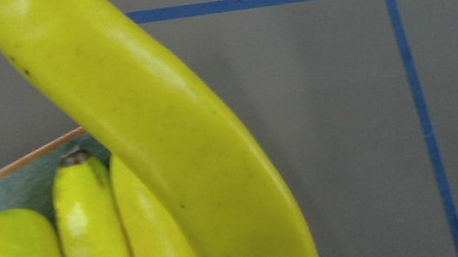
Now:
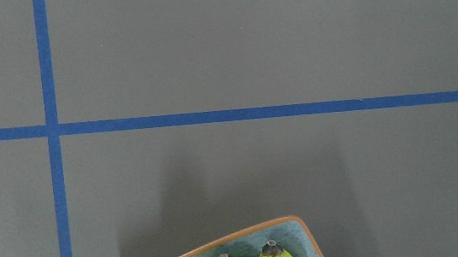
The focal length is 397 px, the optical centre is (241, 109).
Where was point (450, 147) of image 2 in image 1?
[345, 42]
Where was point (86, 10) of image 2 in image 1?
out of view
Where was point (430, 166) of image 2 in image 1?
[327, 64]
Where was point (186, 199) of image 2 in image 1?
[47, 124]
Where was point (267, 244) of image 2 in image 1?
hidden
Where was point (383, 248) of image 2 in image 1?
[292, 162]
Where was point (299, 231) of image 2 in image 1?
hidden
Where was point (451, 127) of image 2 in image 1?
[342, 22]
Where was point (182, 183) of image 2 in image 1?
[40, 106]
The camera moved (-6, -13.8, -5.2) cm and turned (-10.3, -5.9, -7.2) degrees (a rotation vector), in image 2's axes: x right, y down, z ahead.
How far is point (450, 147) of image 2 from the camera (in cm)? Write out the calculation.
Match in image 1: (345, 42)
Lens distortion: small
Without the rotation = (345, 42) rotated by (10.3, 5.9, 7.2) degrees = (409, -20)
Disparity in y = -20 - 147 = -167 px
Pixels from centre = -20 - 109 = -129 px
Depth = (focal length * move down - pixels from centre * move ahead) / disparity = (397 * (-13.8) - (-129) * (-5.2)) / (-167) = (-5478.6 - 670.8) / (-167) = -6149.4 / (-167) = 36.8 cm
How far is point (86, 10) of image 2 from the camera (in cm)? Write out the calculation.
Match in image 1: out of view, so can't triangulate
Estimated depth ≈ 33.5 cm
